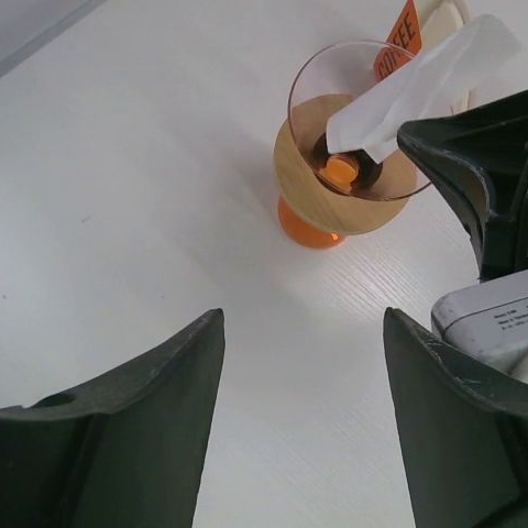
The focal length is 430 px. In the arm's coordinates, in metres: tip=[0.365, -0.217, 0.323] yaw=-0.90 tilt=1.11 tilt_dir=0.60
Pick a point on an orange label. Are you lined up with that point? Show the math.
Orange label: at (406, 35)
Going straight down, the gripper lands at: (262, 348)
Gap right in the image ≈ 0.134 m
Gap up in the image ≈ 0.309 m
Image right, in the arm's axes = (cos(yaw), sin(yaw)) = (cos(-0.90), sin(-0.90)) = (0.622, -0.783)
Image up, in the arm's axes = (-sin(yaw), cos(yaw)) = (0.783, 0.622)
Move = gap right · image right + gap up · image up = 0.134 · (0.622, -0.783) + 0.309 · (0.783, 0.622) = (0.325, 0.087) m
Goal = tip + move = (0.365, -0.217) + (0.325, 0.087) = (0.690, -0.130) m
Length of the move = √(0.325² + 0.087²) = 0.336 m
Lined up (within 0.02 m)? 0.336 ≥ 0.02, so no
